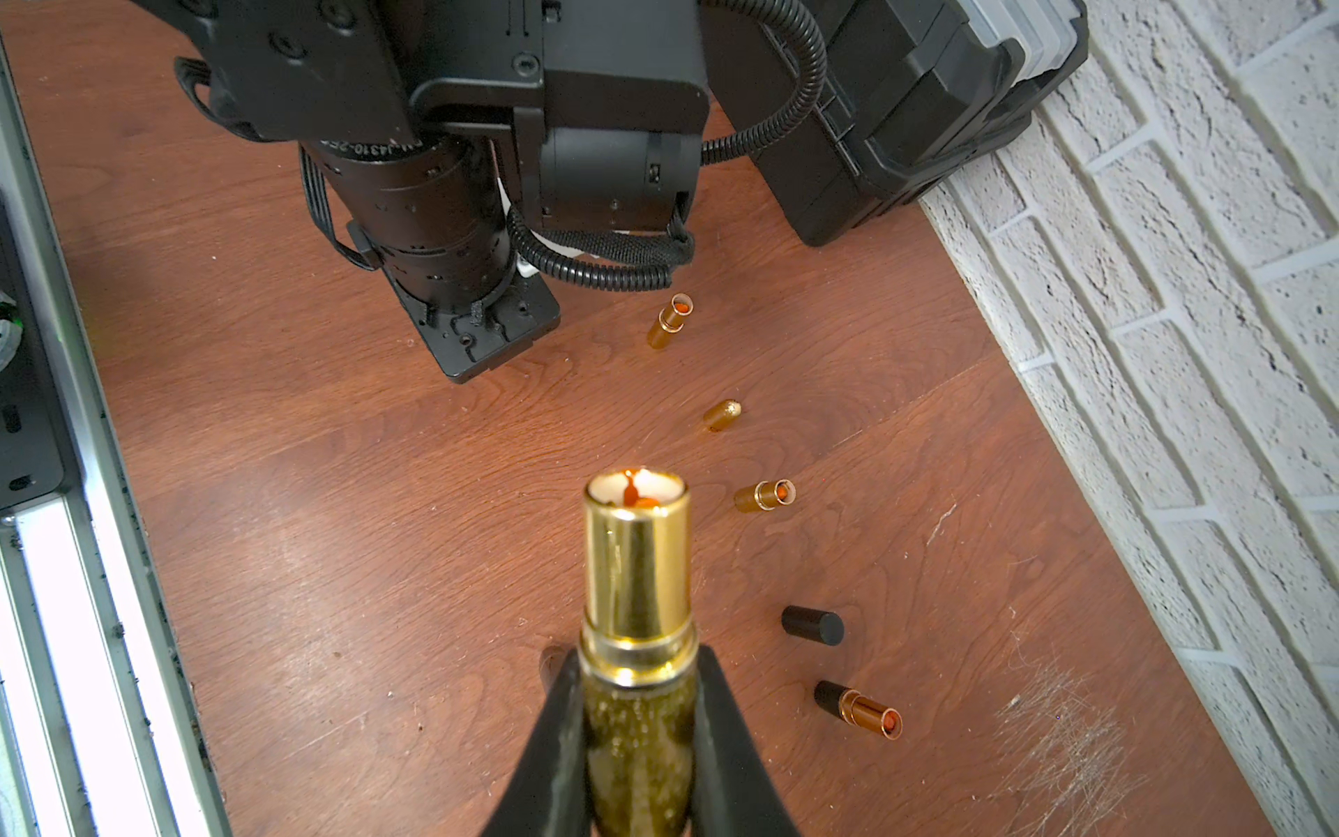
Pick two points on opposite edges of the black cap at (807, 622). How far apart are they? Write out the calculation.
Physical span: about 4.4 cm
Edges: (782, 616), (843, 632)
Apparent span = sqrt((843 - 782)^2 + (632 - 616)^2) = 63 px
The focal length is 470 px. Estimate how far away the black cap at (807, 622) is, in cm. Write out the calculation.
Distance from the camera = focal length * physical span / apparent span = 470 * 4.4 / 63 = 32.8 cm
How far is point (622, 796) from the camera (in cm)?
7.1
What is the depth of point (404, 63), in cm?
13.0
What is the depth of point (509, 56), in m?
0.129
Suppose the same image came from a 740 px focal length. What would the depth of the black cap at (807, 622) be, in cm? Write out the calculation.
Distance from the camera = focal length * physical span / apparent span = 740 * 4.4 / 63 = 51.7 cm
